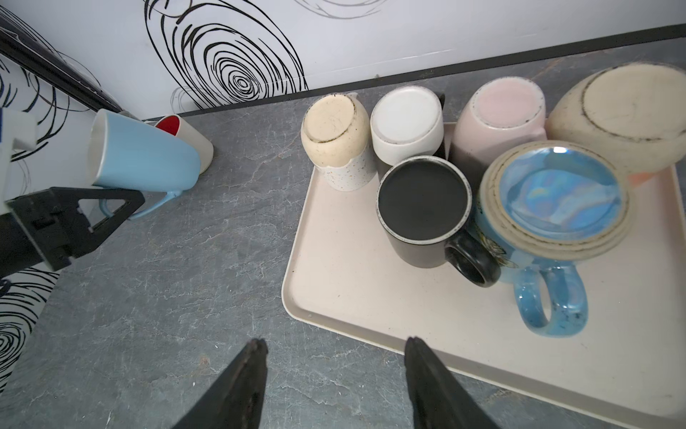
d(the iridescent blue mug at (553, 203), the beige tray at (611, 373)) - 6.4 inches
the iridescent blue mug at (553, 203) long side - 5.1 inches
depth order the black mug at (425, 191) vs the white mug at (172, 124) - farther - the white mug
